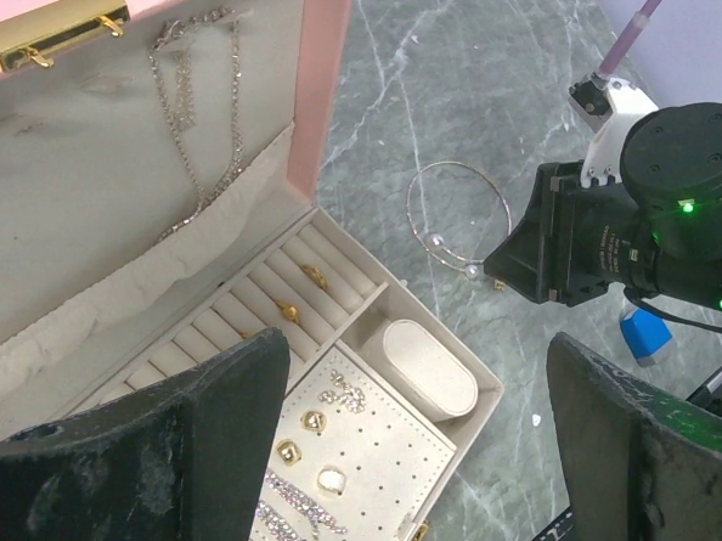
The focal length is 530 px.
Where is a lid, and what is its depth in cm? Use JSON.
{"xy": [418, 356], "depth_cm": 31.4}
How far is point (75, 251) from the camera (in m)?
0.198
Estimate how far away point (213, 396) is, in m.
0.100
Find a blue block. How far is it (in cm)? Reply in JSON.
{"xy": [644, 330], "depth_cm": 51.1}
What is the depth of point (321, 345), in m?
0.306
